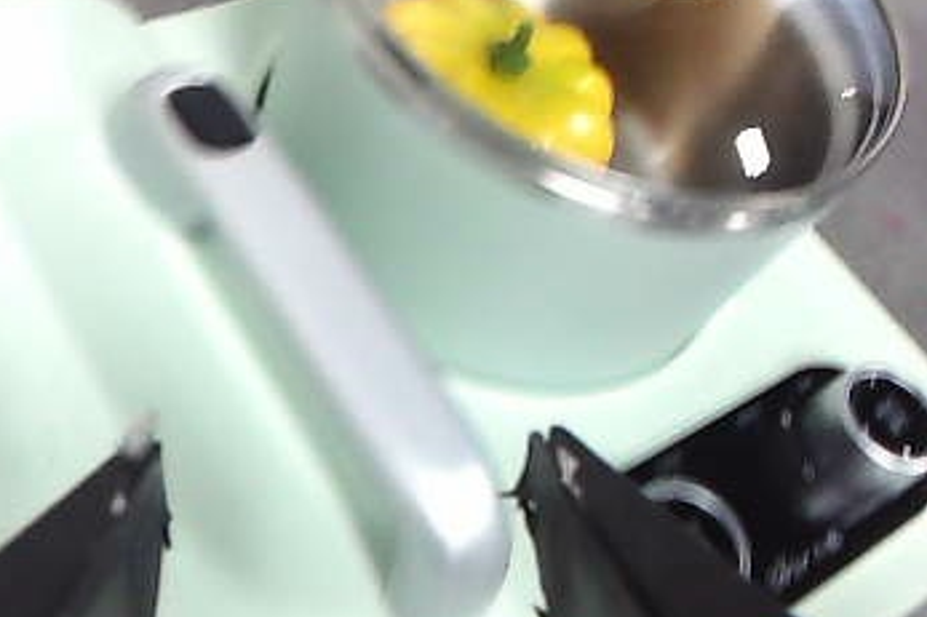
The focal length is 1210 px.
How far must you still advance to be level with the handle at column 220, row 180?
Something like 14.1 cm.
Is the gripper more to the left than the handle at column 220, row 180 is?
nope
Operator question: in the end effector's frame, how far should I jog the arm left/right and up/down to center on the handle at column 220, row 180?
Shift 2.9 cm left and 2.1 cm down.
